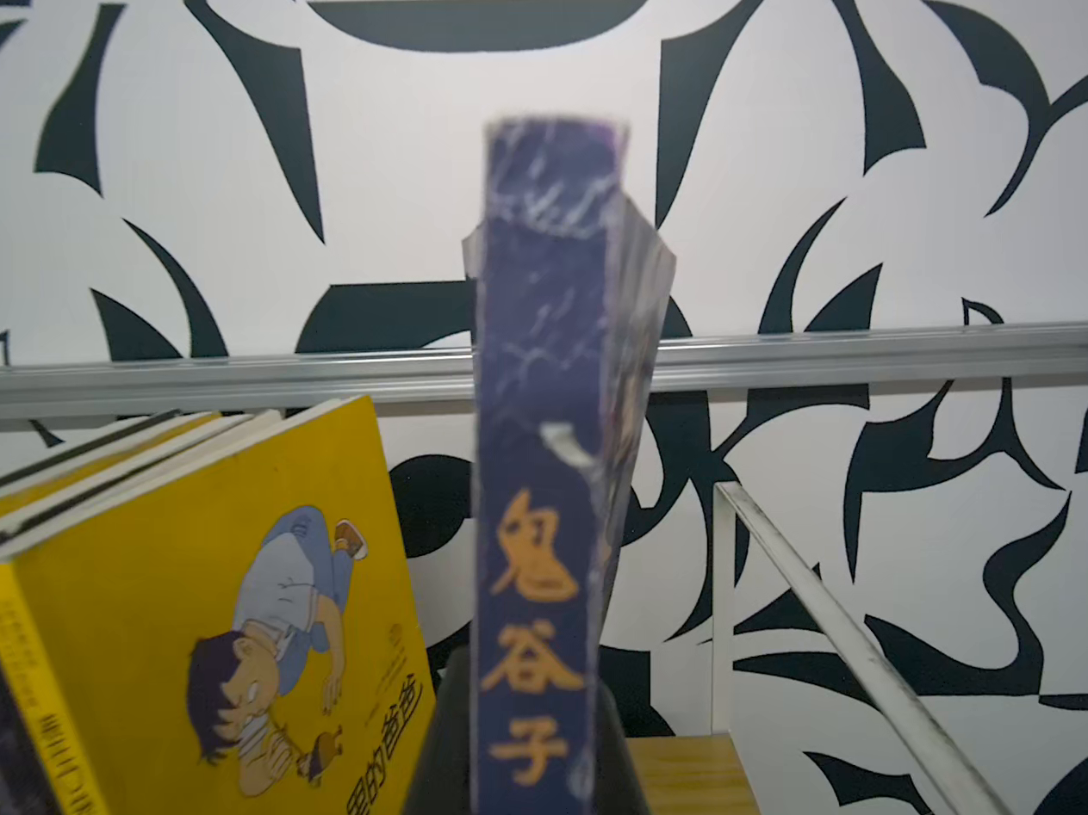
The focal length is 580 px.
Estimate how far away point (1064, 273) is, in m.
0.423
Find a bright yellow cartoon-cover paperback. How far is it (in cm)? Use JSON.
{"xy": [202, 619], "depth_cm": 18.1}
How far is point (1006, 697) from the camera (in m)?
0.494
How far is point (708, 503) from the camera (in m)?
0.457
